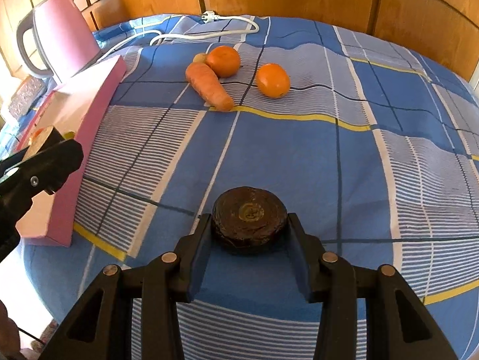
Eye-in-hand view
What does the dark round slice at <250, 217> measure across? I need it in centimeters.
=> around 4.0 centimeters
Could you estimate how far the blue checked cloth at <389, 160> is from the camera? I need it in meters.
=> around 0.144 meters
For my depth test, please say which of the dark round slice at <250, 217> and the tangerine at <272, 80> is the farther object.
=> the tangerine
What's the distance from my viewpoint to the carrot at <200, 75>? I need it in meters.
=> around 0.199 meters
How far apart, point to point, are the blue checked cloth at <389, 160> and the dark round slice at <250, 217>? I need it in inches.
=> around 5.1 inches
